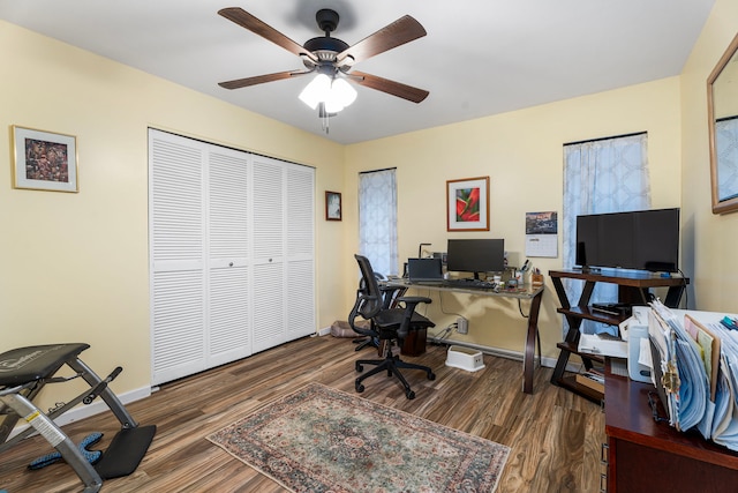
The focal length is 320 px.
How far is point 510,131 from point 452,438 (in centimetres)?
288

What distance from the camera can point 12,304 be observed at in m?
1.99

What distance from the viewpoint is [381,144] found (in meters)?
4.20

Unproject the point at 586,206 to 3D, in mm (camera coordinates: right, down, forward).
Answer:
(1980, -368, 2900)

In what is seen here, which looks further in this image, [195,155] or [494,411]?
[195,155]

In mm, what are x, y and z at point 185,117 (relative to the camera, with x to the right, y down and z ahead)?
(-1621, -1138, 2807)

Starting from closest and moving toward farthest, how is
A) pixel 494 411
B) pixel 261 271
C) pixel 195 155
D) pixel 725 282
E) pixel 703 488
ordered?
1. pixel 703 488
2. pixel 725 282
3. pixel 494 411
4. pixel 195 155
5. pixel 261 271

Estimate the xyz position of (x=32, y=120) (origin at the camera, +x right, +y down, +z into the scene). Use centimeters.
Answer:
(-217, -81, 206)

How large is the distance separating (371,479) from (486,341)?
87.7 inches

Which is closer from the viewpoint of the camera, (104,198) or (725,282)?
(725,282)

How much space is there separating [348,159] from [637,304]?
11.7 ft

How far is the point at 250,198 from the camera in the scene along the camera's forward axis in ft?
11.1

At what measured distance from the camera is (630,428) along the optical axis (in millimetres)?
872

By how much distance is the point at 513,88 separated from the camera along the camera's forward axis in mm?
2781

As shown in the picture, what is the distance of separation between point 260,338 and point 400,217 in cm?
219

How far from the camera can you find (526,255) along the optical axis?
10.6ft

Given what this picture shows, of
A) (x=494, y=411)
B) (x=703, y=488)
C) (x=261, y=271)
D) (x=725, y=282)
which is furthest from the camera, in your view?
(x=261, y=271)

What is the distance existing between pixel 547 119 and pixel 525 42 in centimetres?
121

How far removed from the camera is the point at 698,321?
3.17 feet

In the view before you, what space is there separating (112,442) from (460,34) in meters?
3.34

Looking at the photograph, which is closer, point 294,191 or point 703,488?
point 703,488

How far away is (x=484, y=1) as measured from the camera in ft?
5.75

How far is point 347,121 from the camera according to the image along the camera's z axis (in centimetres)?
359
